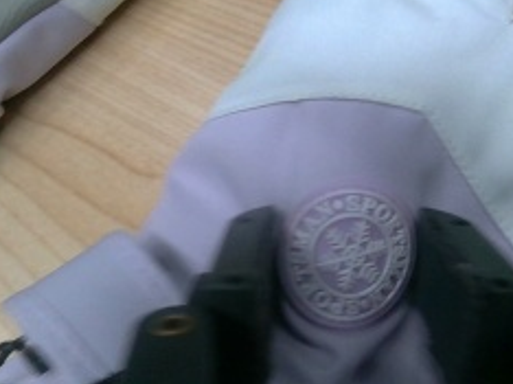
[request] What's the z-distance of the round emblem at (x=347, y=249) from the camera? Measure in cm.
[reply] approximately 9.3 cm
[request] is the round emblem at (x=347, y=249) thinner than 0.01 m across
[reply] no
